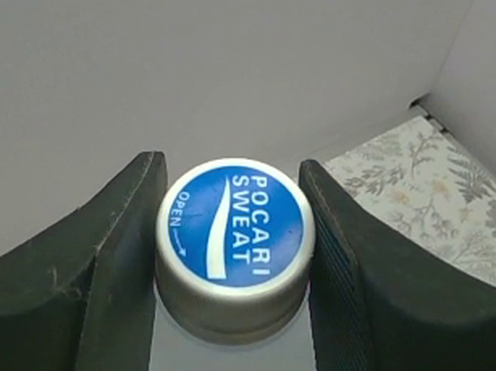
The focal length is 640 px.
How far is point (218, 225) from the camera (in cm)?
11.5
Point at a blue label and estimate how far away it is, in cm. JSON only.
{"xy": [235, 218], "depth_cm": 11.6}
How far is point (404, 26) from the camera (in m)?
0.74
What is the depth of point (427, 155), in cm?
81.5
